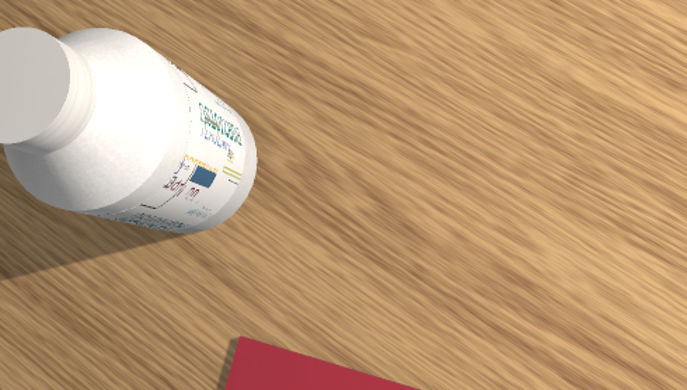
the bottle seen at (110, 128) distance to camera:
19.7 centimeters
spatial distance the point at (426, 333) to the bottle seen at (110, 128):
13.3 centimeters
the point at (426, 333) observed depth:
26.6 centimeters
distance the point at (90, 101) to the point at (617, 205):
17.8 centimeters
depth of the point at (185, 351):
28.1 centimeters
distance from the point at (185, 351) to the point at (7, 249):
8.7 centimeters
